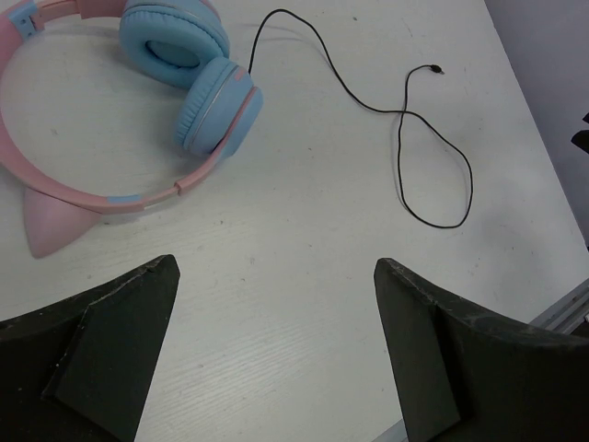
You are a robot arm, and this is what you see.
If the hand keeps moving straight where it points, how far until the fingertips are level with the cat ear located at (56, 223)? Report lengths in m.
roughly 0.080 m
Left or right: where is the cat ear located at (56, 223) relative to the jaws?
left
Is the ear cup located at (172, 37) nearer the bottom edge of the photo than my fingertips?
no
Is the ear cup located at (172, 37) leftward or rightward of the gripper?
left
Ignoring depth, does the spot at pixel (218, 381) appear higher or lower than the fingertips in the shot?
lower
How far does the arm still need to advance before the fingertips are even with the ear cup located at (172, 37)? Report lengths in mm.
roughly 201 mm
